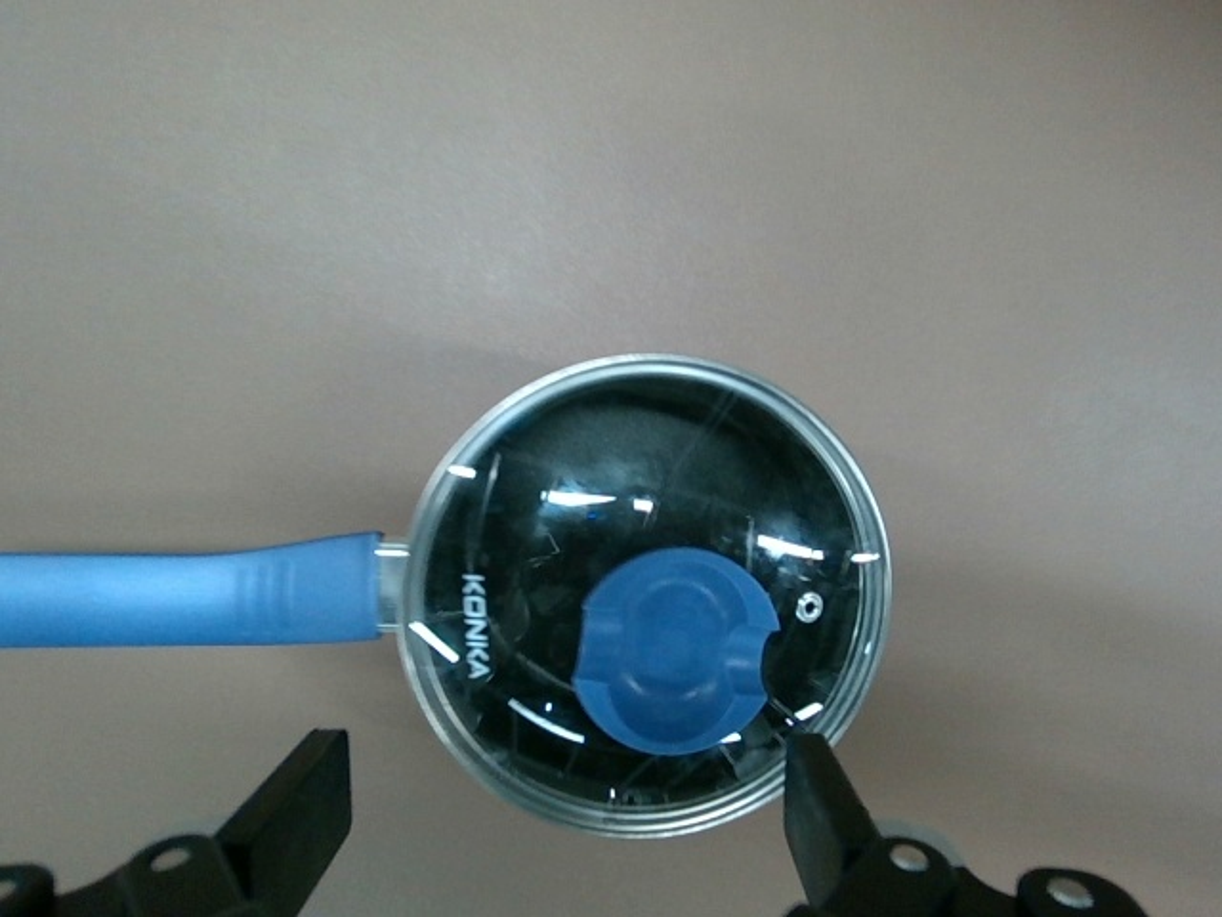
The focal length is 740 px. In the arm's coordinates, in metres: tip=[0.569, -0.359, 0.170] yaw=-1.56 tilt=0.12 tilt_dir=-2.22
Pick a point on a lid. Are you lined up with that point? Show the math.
Lid: at (646, 593)
Spot straight below the gripper: (562, 614)
Error right in the image ~ 0.024 m
Error up in the image ~ 0.017 m
Image right, in the arm's axes = (cos(yaw), sin(yaw)) = (cos(-1.56), sin(-1.56)) = (0.011, -1.000)
Image up, in the arm's axes = (-sin(yaw), cos(yaw)) = (1.000, 0.011)
Move = error right * image right + error up * image up = 0.024 * (0.011, -1.000) + 0.017 * (1.000, 0.011) = (0.017, -0.024) m
Goal = tip + move = (0.569, -0.359) + (0.017, -0.024) = (0.586, -0.383) m
Length of the move = sqrt(0.017**2 + (-0.024)**2) = 0.029 m
Lined up (within 0.02 m)? 0.029 >= 0.02, so no
